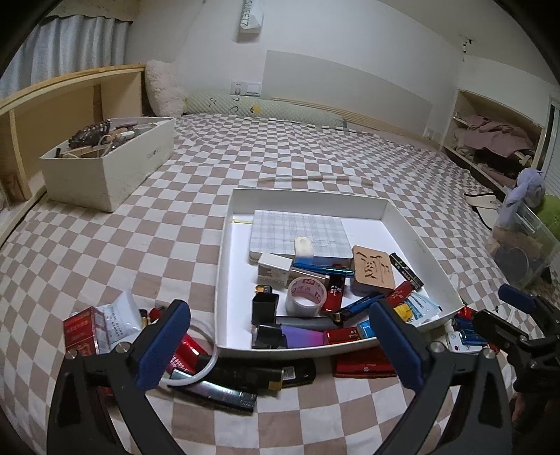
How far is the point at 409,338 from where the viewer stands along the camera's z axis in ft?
0.225

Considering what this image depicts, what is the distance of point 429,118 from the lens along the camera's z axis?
108.4cm

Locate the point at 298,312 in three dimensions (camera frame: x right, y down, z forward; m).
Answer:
(0.023, 0.080, 0.227)

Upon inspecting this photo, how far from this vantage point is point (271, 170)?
0.523 meters

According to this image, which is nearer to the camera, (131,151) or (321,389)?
(321,389)

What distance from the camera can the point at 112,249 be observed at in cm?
25.7

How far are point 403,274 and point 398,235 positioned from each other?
9.8 centimetres

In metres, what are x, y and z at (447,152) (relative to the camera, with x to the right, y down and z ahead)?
(1.339, -0.688, 1.202)

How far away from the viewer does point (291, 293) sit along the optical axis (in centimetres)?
24.3

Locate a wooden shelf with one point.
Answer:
(52, 104)

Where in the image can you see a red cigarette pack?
(82, 332)

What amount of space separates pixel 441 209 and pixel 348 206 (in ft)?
1.314

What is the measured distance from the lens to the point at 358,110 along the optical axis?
43.22 inches

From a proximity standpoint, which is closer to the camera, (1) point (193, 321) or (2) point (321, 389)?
(2) point (321, 389)

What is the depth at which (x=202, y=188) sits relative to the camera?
429 millimetres

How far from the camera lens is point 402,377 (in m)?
0.063

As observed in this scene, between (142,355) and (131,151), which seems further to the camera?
(131,151)

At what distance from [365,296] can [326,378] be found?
12.6 centimetres

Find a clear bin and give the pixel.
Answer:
[525,252]

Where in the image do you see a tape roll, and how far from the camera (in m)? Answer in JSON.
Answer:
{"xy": [306, 295], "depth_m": 0.257}

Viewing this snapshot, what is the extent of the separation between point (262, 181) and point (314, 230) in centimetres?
21.3

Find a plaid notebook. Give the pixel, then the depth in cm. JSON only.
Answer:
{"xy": [297, 235], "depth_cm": 31.8}

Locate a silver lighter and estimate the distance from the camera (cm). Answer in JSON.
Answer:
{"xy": [217, 392], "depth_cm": 14.6}
